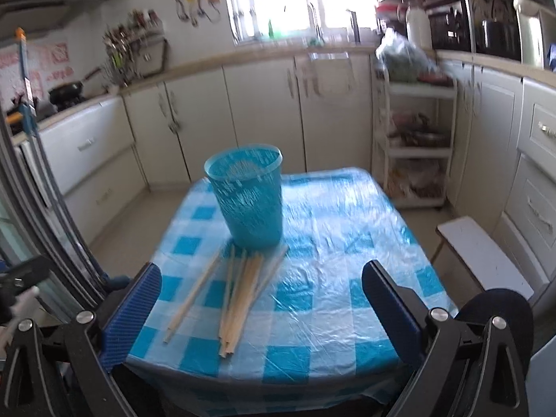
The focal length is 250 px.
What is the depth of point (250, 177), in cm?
35.3
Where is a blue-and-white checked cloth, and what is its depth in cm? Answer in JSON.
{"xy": [314, 345], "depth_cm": 25.5}
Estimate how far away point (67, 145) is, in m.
0.939
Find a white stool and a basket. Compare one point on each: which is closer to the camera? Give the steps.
White stool: at (458, 230), depth ≈ 60.9 cm
Basket: at (245, 176), depth ≈ 34.8 cm
Compare the depths: 34.8 < 60.9
Answer: basket
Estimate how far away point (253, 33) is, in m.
1.489
